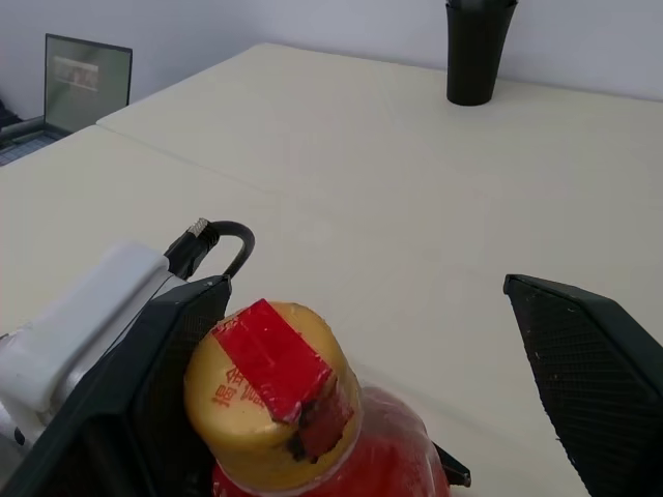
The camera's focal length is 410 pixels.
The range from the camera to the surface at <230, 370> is 7.2 cm.
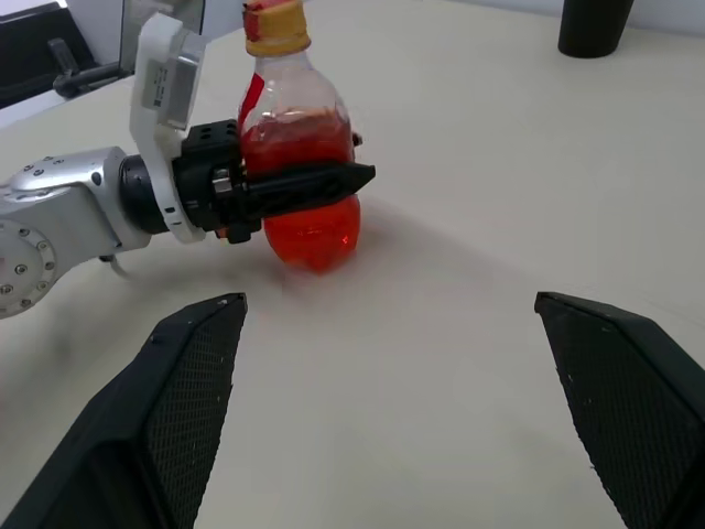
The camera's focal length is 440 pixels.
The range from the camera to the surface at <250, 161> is 24.5 cm.
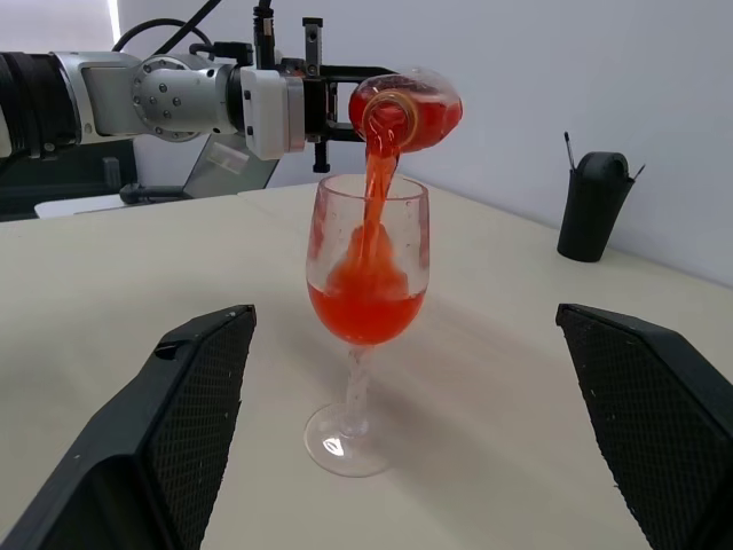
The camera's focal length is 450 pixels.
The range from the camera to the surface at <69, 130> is 31.0 cm.
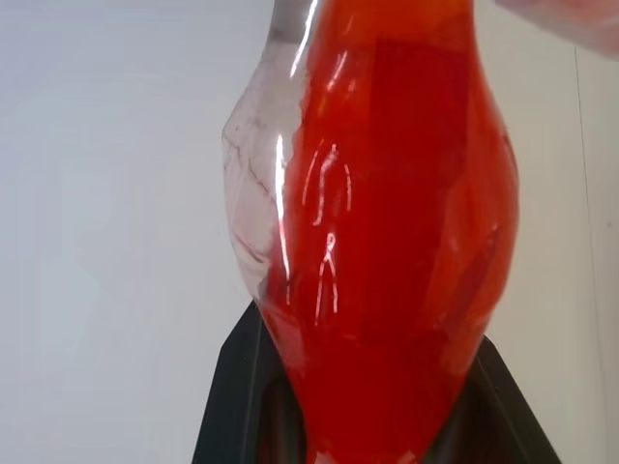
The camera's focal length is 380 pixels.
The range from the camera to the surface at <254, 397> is 5.8 cm.
